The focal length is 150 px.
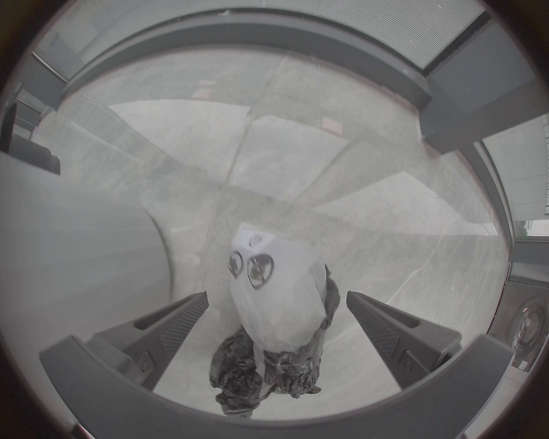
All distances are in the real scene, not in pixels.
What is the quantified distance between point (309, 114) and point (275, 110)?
43 mm

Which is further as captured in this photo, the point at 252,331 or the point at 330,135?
the point at 330,135

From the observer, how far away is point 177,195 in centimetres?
15.0

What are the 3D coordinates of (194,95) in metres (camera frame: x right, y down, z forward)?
(-0.112, -0.174, 0.153)

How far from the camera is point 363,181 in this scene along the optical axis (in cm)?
16.1

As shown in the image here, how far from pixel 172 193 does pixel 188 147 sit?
0.192 ft

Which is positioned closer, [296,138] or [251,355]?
[251,355]

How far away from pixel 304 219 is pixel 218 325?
6.33 inches

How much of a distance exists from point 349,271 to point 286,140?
0.168 m

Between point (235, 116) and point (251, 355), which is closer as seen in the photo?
point (251, 355)

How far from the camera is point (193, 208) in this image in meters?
0.151

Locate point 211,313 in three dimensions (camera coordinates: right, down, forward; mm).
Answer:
(-73, 108, 148)

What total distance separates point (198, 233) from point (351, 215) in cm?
17.3

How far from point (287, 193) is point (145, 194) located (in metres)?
0.174

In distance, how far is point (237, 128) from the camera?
0.510ft

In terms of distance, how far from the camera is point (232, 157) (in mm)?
154

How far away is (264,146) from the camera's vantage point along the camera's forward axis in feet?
0.513

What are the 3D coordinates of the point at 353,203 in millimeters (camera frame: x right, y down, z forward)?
(92, -19, 159)

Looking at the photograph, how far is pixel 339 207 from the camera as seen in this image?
158 millimetres

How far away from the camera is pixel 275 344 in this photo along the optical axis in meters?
0.073

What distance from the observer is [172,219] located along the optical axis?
0.149 m
